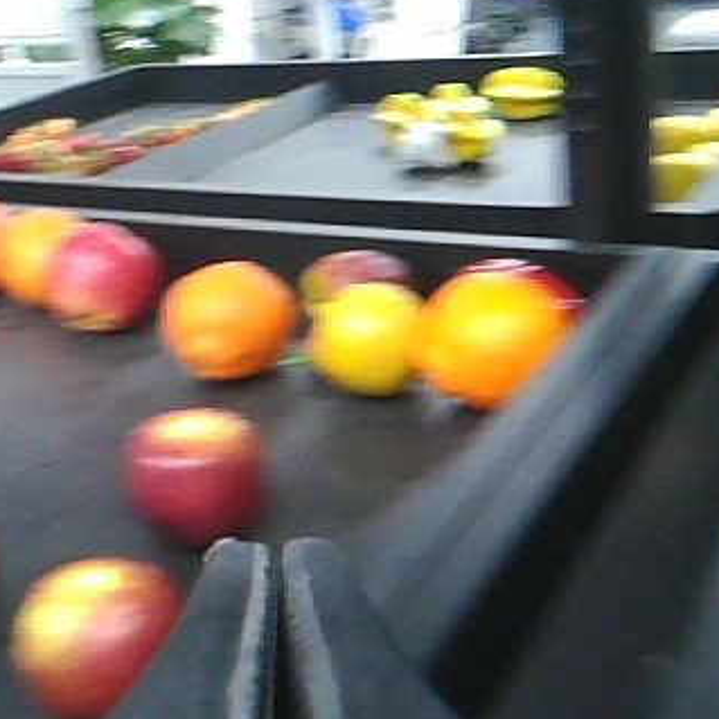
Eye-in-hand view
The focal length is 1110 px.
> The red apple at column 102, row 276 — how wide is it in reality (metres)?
0.100 meters.
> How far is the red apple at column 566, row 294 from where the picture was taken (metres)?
0.858 meters.
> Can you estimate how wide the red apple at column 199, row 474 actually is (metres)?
0.082 meters.
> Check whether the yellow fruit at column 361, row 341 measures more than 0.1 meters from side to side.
No.
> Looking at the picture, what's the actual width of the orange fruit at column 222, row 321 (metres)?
0.107 meters.
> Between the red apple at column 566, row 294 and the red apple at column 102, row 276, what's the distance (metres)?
0.397 meters.
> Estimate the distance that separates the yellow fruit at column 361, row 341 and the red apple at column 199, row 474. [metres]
0.212 meters.
